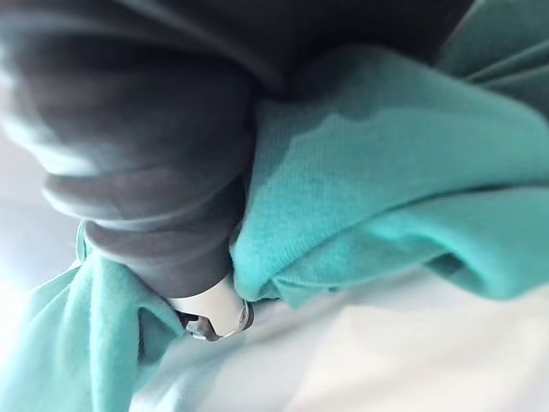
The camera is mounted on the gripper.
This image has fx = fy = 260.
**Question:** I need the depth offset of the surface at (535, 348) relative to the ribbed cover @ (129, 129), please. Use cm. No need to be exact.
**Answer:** 4 cm.

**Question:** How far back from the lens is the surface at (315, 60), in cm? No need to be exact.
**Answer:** 5 cm.

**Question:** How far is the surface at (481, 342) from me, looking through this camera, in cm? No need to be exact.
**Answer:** 7 cm.

